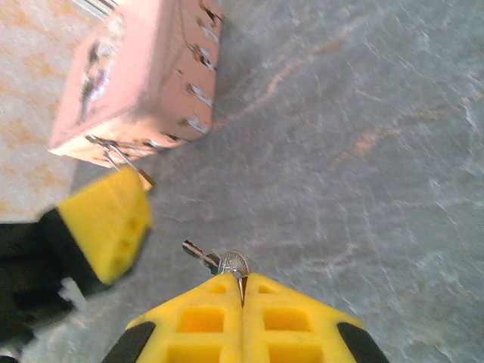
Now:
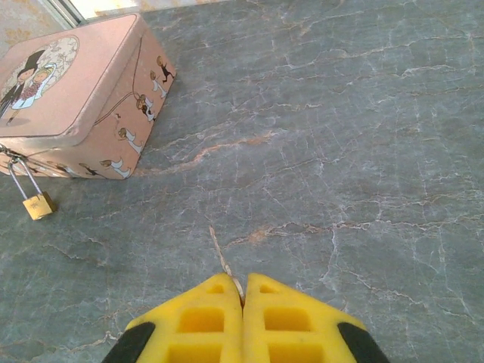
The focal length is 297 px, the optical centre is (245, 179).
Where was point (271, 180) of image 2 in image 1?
[364, 79]
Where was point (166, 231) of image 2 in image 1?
[261, 171]
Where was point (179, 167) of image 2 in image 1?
[255, 104]
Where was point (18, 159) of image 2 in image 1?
[111, 147]
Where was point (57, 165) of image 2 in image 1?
[142, 142]
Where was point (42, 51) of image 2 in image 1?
[98, 43]
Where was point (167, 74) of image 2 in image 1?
[213, 17]
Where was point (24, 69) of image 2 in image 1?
[90, 65]
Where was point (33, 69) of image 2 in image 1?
[96, 62]
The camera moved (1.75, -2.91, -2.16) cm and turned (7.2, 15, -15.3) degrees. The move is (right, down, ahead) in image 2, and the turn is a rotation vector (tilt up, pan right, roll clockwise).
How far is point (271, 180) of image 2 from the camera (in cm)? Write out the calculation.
Same point in image 1: (364, 79)
Lens distortion: small
With the camera's turn undone = (364, 79) rotated by (-7.2, -15, 15.3) degrees = (294, 146)
Shift in y = 146 - 180 = -34 px
Pixels from centre = 146 - 179 = -33 px
Depth = (focal length * move down - pixels from centre * move ahead) / shift = (297 * (-2.91) - (-33) * (-2.16)) / (-34) = (-864.27 - 71.28) / (-34) = -935.55 / (-34) = 27.5 cm
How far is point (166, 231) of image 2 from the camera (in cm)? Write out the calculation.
Same point in image 1: (261, 171)
Lens distortion: small
With the camera's turn undone = (261, 171) rotated by (-7.2, -15, 15.3) degrees = (180, 202)
Shift in y = 202 - 231 = -29 px
Pixels from centre = 202 - 179 = 23 px
Depth = (focal length * move down - pixels from centre * move ahead) / shift = (297 * (-2.91) - 23 * (-2.16)) / (-29) = (-864.27 - (-49.68)) / (-29) = -814.59 / (-29) = 28.1 cm
